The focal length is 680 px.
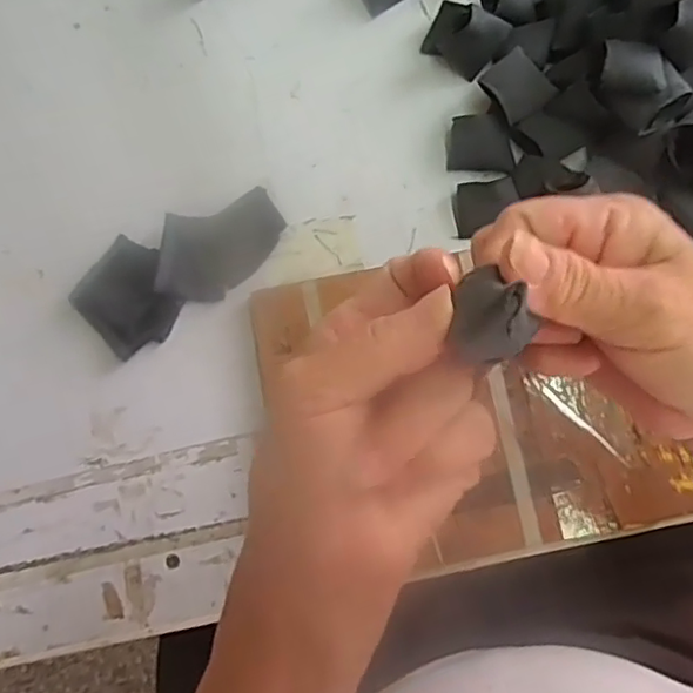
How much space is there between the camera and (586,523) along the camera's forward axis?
15.67 inches

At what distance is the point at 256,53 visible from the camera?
47.7 centimetres

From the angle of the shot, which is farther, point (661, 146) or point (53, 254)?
point (53, 254)

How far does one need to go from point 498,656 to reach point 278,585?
23.3cm

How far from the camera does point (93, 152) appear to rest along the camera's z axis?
1.552 ft

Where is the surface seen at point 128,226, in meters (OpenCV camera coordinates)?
(-0.145, -0.081, 0.454)

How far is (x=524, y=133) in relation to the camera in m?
0.429

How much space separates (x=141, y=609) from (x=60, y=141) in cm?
31.3

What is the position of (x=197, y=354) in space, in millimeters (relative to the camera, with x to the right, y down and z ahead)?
(-93, 3, 439)

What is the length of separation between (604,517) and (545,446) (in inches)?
1.94

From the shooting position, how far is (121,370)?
0.440 meters

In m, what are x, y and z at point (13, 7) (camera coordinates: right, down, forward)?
(-0.254, -0.259, 0.506)

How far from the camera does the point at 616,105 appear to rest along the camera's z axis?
15.51 inches

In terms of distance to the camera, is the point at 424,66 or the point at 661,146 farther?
the point at 424,66

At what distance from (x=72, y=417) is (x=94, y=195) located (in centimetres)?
14.8

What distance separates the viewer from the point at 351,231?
448mm

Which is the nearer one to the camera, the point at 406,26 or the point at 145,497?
the point at 145,497

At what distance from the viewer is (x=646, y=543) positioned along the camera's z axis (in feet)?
1.505

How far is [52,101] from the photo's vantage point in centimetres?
48.9

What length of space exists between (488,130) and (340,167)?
102mm

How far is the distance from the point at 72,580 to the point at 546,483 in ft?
0.931
